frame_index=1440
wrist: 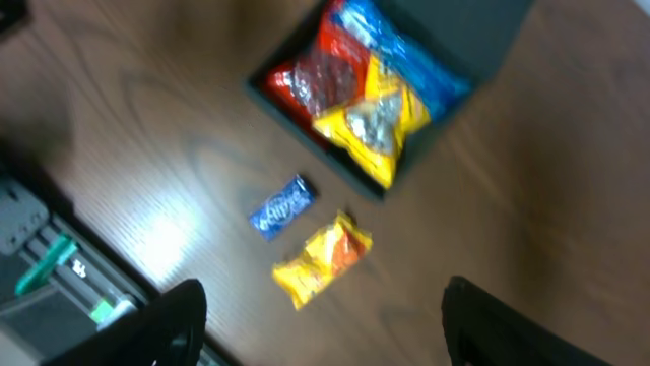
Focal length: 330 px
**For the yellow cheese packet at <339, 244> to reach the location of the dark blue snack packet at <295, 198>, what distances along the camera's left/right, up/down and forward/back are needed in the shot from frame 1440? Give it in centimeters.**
5.4 cm left, 5.5 cm up, 0.3 cm forward

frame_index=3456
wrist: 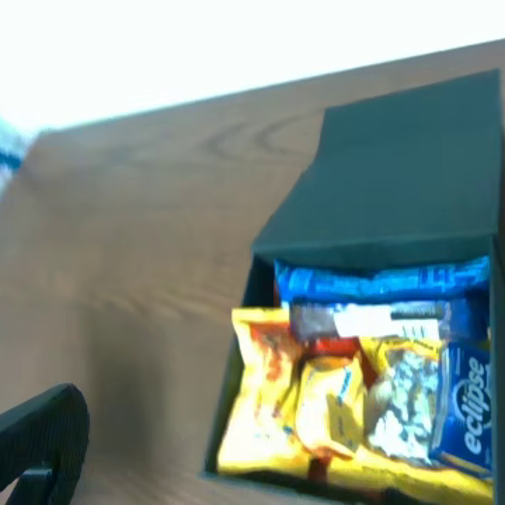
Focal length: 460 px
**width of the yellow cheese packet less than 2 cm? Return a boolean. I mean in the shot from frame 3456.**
False

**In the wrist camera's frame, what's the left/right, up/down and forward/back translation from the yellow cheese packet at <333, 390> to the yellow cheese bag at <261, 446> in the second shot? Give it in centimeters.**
4.9 cm left, 4.4 cm down, 1.3 cm forward

